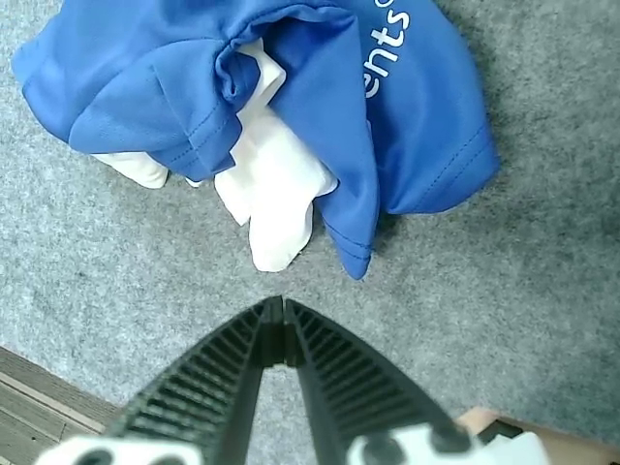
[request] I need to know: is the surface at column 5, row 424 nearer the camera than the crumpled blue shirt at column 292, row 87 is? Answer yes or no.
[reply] No
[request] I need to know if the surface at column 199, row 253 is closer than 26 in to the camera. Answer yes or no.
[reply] Yes
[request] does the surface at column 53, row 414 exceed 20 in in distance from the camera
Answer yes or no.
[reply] Yes
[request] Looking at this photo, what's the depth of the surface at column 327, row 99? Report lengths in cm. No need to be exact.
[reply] 20 cm
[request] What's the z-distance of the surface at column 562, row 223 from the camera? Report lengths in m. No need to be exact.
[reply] 0.22 m
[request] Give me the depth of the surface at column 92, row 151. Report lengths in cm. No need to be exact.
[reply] 22 cm
